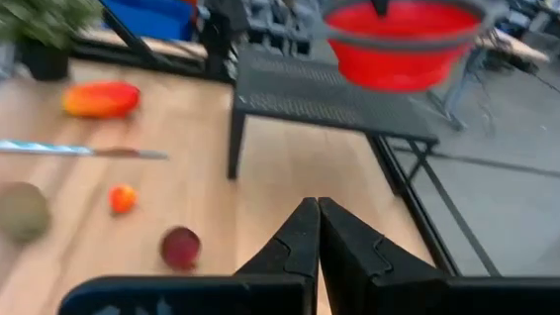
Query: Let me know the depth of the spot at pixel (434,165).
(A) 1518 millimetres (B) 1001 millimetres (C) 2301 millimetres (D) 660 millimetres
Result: (C) 2301 millimetres
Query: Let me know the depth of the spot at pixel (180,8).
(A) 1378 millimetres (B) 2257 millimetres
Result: (B) 2257 millimetres
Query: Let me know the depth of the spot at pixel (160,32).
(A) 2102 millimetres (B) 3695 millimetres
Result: (A) 2102 millimetres
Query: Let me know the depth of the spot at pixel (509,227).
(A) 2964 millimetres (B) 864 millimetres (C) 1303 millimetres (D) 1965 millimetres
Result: (D) 1965 millimetres
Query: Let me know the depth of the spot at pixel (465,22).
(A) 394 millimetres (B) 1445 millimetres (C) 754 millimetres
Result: (A) 394 millimetres
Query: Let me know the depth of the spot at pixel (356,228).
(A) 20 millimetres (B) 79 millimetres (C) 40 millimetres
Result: (B) 79 millimetres
